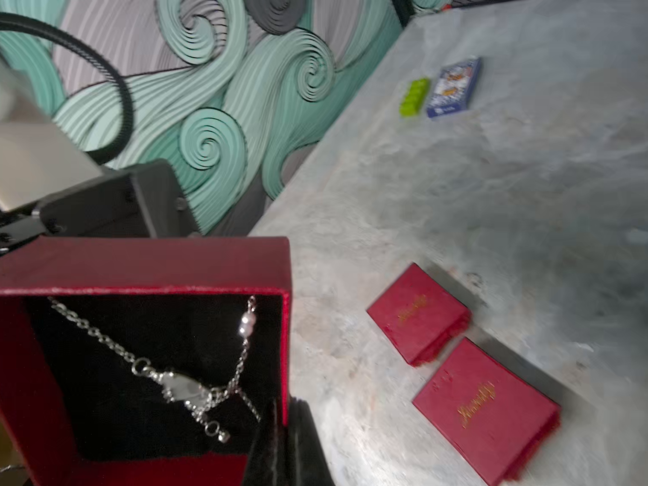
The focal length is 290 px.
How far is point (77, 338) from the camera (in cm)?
10.4
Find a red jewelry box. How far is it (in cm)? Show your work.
Position in the image: (487, 411)
Opposite edges: (456, 449), (516, 376)
Apparent size = sqrt((516 - 456)**2 + (449 - 376)**2) = 94 px
Real size ~ 8.1 cm
Distance from the camera = focal length * real size / apparent size = 290 * 8.1 / 94 = 25.0 cm
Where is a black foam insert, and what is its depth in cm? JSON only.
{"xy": [137, 411], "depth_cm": 11.7}
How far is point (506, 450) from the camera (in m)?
0.241
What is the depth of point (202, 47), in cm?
56.7
